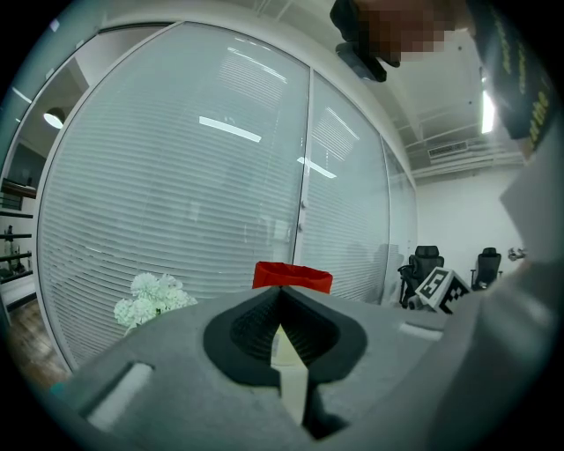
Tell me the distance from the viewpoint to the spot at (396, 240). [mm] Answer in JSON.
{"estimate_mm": 1198}
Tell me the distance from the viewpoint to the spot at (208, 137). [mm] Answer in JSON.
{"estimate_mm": 371}
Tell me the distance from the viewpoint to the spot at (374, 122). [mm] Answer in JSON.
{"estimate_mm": 1151}
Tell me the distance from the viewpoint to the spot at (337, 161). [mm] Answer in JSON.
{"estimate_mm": 692}
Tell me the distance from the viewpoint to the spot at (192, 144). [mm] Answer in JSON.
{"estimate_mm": 345}
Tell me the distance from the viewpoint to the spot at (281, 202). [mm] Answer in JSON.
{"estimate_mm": 507}
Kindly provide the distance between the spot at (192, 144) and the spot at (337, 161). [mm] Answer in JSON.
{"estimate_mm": 705}
